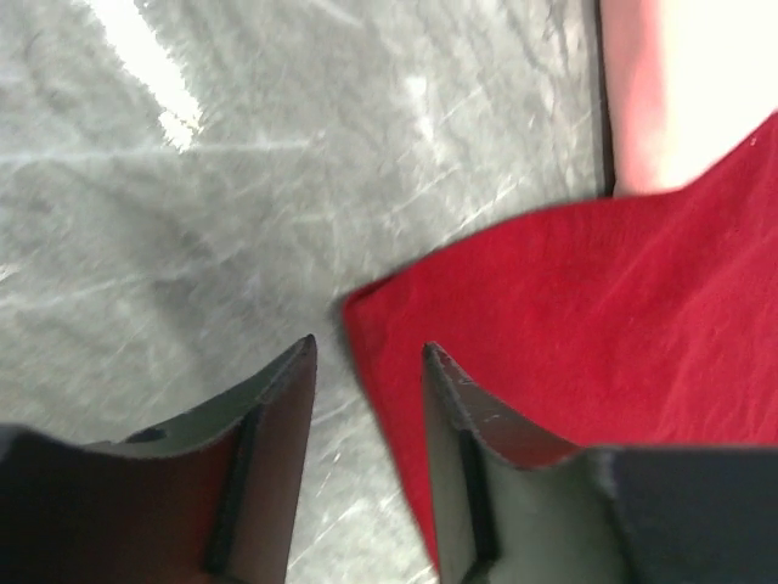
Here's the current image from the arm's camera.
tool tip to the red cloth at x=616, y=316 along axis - 7 cm.
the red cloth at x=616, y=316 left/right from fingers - 12 cm to the right.
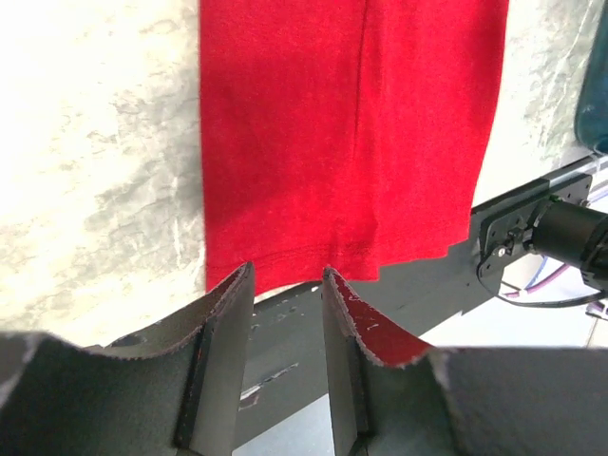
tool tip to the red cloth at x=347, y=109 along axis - 13 cm.
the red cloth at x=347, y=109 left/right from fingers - 3 cm to the right.
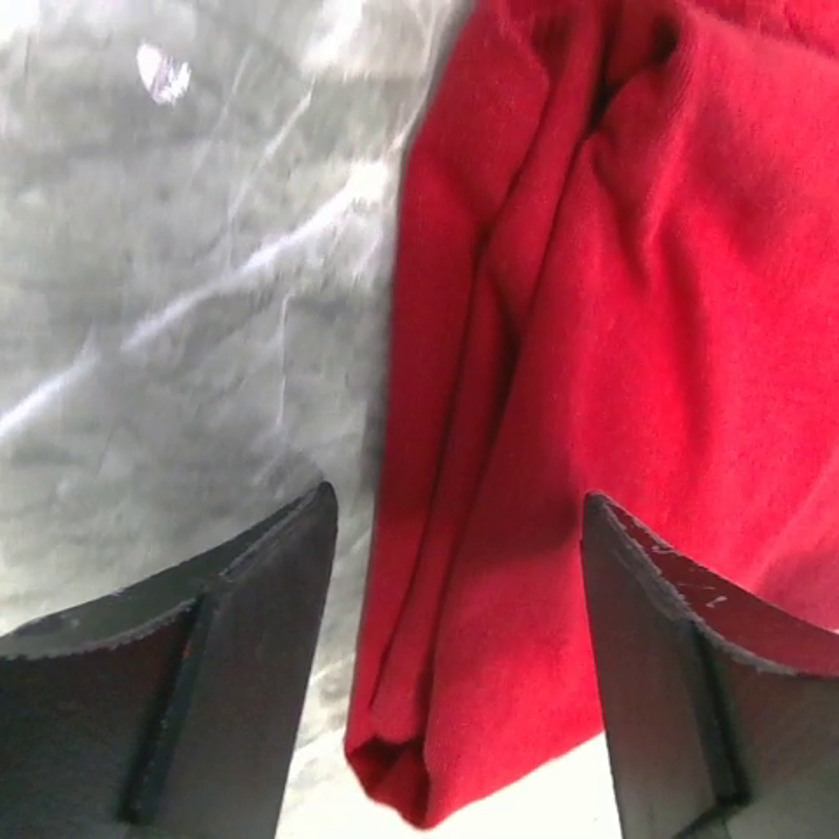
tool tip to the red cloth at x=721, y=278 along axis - 3 cm.
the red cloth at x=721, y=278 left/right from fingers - 6 cm to the right.
